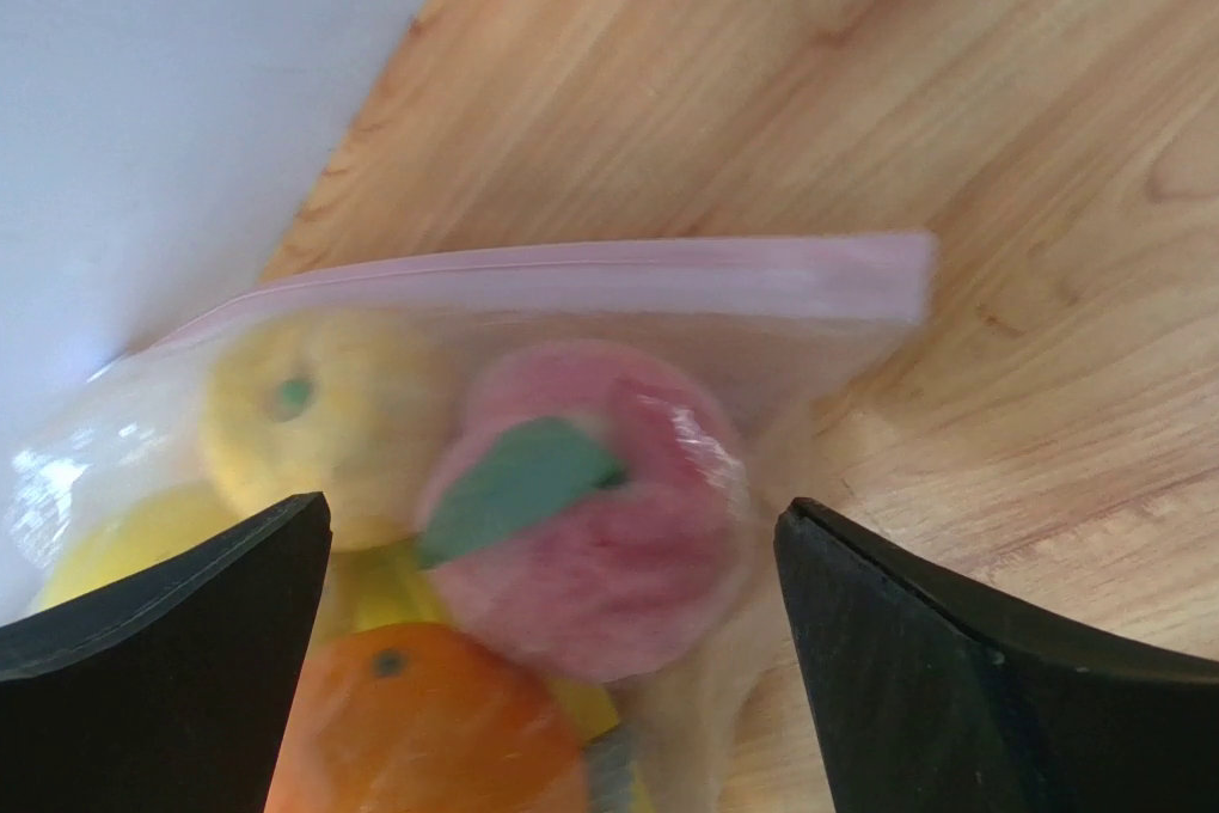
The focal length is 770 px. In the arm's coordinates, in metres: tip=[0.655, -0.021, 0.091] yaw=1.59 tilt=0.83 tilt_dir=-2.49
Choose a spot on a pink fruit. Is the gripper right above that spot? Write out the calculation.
Pink fruit: pixel (586, 512)
Spot straight below the gripper: (564, 506)
Offset right in the image ≈ 0.004 m
Offset up in the image ≈ -0.001 m
Image right, in the arm's axes = (cos(yaw), sin(yaw)) = (cos(1.59), sin(1.59)) = (-0.019, 1.000)
Image up, in the arm's axes = (-sin(yaw), cos(yaw)) = (-1.000, -0.019)
Move = offset right * image right + offset up * image up = 0.004 * (-0.019, 1.000) + (-0.001) * (-1.000, -0.019) = (0.001, 0.004) m
Target = tip + move = (0.655, -0.021) + (0.001, 0.004) = (0.656, -0.017) m
Length of the move = sqrt(0.001^2 + 0.004^2) = 0.004 m
Lined up (within 0.02 m)? 0.004 < 0.02, so yes
